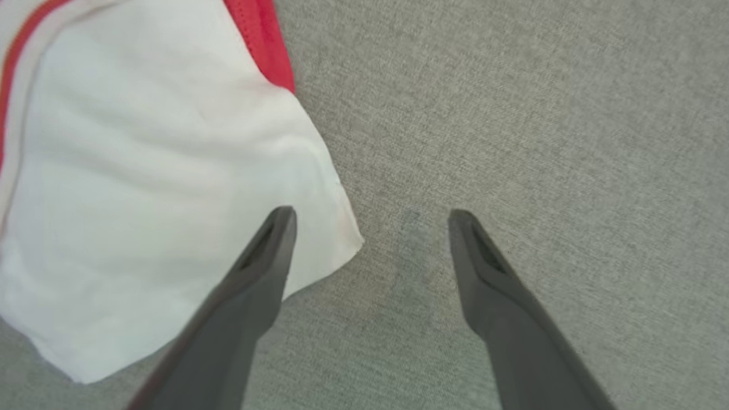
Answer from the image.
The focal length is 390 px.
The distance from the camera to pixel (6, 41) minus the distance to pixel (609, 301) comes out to -4 centimeters.
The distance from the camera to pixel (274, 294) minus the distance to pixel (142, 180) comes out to -4 centimeters.
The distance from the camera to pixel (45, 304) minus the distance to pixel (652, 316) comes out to -3 centimeters.
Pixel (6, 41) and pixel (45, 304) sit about 9 centimeters from each other.
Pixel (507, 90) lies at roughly 14 centimeters from the camera.
